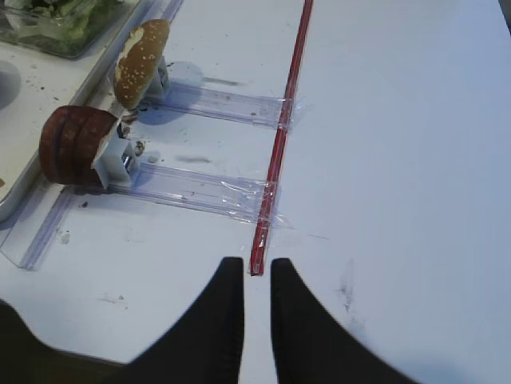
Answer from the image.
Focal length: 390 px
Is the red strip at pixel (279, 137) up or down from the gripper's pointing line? down
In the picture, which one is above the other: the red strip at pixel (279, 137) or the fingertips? the red strip at pixel (279, 137)
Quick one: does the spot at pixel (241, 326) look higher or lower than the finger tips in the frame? lower
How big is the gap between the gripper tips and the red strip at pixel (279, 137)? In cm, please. 27.3
